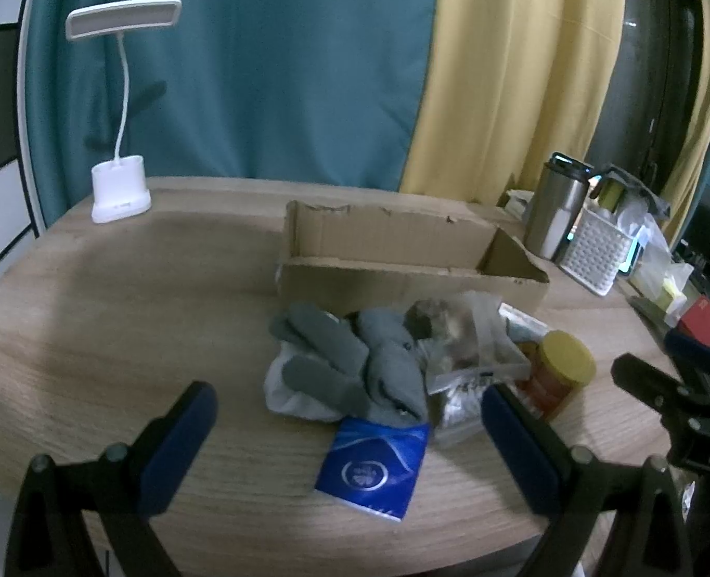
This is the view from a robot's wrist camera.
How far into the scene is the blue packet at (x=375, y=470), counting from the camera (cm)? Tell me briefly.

Depth: 16.4 cm.

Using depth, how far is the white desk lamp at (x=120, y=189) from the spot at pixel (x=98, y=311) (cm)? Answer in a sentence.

I get 25.2 cm.

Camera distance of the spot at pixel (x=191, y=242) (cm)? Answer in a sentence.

The spot at pixel (x=191, y=242) sits about 35.8 cm away.

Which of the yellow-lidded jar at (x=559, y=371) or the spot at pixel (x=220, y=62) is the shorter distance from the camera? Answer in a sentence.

It's the yellow-lidded jar at (x=559, y=371).

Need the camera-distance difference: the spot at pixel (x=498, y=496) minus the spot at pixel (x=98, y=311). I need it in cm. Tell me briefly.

Something like -6.9 cm.

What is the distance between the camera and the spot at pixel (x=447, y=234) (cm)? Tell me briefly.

Approximately 36.3 cm.

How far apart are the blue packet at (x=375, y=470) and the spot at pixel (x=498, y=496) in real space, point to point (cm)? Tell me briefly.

roughly 9.4 cm

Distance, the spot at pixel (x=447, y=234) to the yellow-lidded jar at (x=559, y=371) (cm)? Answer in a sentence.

It's about 21.5 cm.

